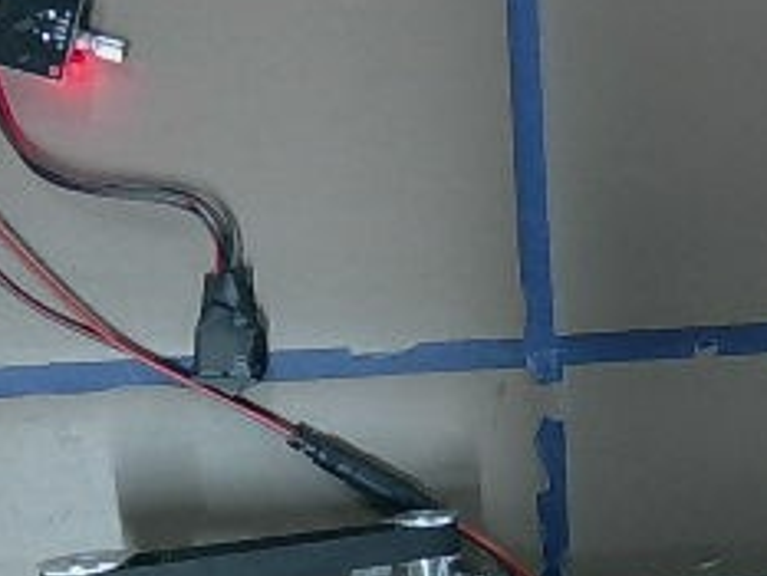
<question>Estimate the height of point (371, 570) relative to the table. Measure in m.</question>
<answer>Its height is 0.047 meters.</answer>
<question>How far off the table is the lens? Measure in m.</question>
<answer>The camera is at 0.502 meters.</answer>
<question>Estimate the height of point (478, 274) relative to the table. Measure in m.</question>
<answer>Its height is 0.000 meters.</answer>
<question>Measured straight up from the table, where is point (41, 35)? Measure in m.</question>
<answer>It's 0.015 meters up.</answer>
